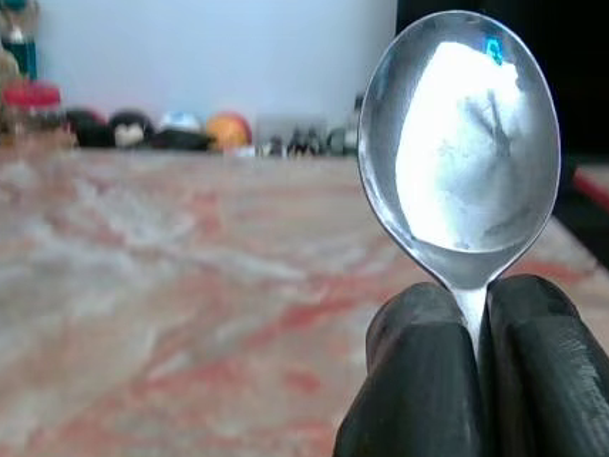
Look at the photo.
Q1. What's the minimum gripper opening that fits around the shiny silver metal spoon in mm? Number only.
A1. 46

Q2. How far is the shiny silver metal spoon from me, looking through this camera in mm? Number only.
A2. 115

